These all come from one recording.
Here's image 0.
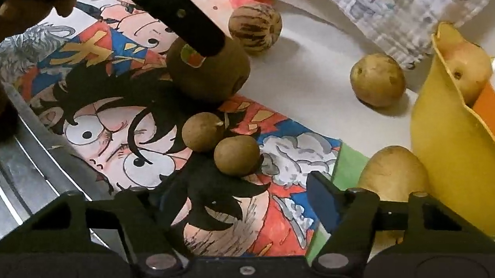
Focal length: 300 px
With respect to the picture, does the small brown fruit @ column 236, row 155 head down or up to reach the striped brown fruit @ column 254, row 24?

up

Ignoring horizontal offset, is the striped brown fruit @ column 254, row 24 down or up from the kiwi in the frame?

up

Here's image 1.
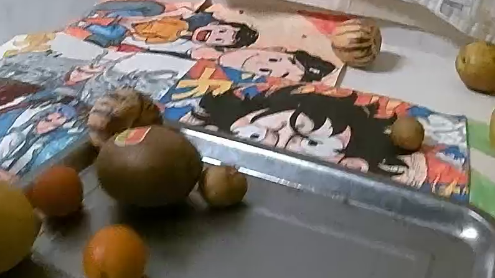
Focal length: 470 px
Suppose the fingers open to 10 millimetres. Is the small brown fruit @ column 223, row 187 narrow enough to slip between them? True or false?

False.

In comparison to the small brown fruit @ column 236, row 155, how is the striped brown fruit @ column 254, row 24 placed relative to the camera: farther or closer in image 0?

farther

